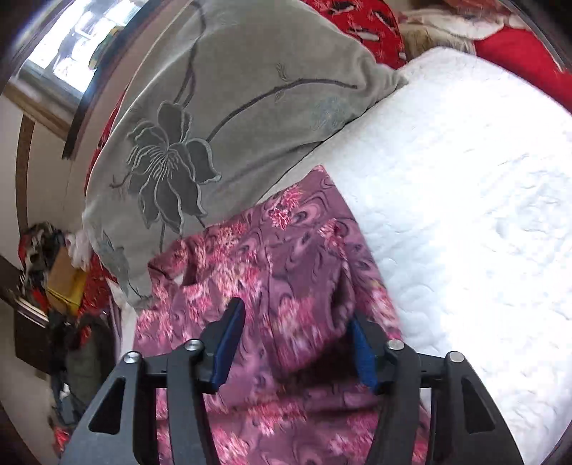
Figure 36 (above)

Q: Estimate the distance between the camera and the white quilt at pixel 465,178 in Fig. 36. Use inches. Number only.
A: 4.5
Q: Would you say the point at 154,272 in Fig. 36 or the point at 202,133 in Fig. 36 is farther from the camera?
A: point at 154,272 in Fig. 36
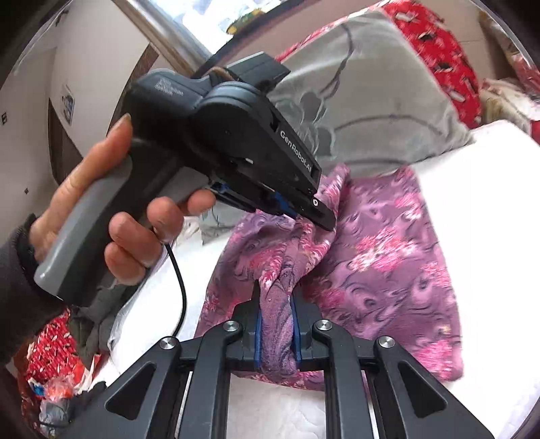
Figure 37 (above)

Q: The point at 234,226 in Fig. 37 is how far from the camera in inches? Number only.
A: 17.1
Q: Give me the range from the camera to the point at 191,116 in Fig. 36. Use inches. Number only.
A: 8.1
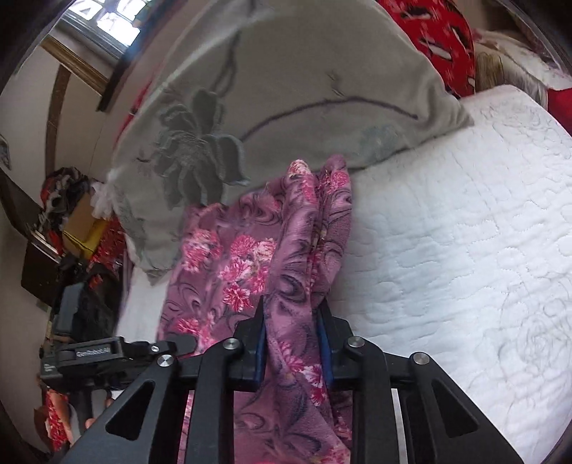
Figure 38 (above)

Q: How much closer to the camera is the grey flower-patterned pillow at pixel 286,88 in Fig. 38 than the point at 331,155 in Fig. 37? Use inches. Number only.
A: 4.9
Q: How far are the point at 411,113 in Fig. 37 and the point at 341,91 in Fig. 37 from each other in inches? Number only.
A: 4.5
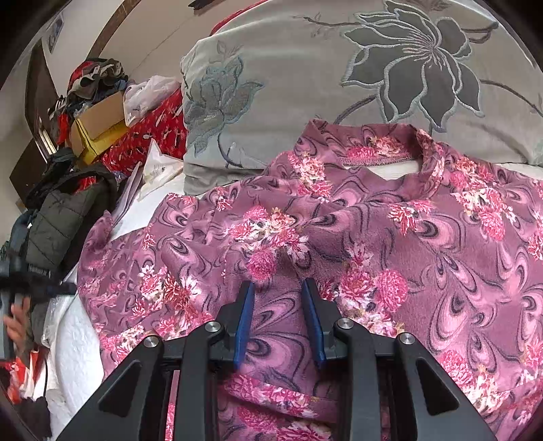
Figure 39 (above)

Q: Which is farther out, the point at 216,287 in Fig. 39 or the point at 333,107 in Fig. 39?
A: point at 333,107 in Fig. 39
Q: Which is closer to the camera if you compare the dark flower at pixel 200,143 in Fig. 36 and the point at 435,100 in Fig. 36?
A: point at 435,100 in Fig. 36
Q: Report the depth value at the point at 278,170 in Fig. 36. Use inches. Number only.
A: 9.7
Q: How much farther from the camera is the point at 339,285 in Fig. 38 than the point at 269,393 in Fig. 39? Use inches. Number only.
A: 4.4
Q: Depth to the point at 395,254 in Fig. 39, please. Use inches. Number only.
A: 4.0
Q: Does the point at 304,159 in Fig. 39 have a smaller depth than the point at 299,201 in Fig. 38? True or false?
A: false
